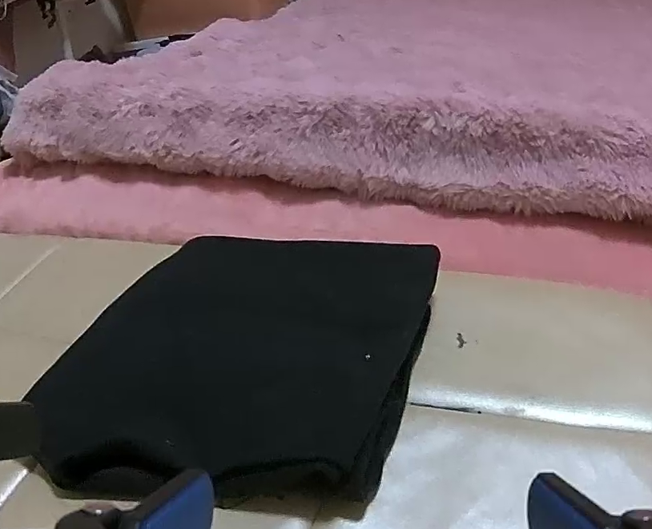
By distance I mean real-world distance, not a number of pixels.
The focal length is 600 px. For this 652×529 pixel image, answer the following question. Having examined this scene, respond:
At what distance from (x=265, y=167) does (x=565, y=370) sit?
346 millimetres

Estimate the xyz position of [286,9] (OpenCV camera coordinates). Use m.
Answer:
(-0.112, -0.678, 1.487)

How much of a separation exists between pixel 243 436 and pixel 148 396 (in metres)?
0.075

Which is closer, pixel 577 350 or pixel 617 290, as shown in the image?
pixel 577 350

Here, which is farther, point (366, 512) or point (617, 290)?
point (617, 290)

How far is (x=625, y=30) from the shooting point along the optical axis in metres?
1.060

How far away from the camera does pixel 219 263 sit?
47.6 cm

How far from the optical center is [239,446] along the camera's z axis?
0.312 meters

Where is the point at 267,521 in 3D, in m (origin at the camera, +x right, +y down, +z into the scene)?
(-0.033, 0.139, 0.305)

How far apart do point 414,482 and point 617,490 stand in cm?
11.7

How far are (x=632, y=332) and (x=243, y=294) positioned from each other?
11.35 inches

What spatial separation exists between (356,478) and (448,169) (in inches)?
12.73

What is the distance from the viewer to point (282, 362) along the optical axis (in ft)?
1.209

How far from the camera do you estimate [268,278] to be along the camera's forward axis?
452 millimetres

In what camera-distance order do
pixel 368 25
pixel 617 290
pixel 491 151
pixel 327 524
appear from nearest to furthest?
pixel 327 524, pixel 617 290, pixel 491 151, pixel 368 25

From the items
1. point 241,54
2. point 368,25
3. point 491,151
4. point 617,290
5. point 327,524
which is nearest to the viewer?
point 327,524

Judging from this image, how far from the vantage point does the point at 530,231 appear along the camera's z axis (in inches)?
19.89

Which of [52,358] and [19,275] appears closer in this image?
[52,358]

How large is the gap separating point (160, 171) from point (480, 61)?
45.1 cm

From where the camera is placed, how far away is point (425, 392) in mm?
373

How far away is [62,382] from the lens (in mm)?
369

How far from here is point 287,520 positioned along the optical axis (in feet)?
0.996

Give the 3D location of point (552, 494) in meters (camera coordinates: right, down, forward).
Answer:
(0.047, 0.048, 0.112)
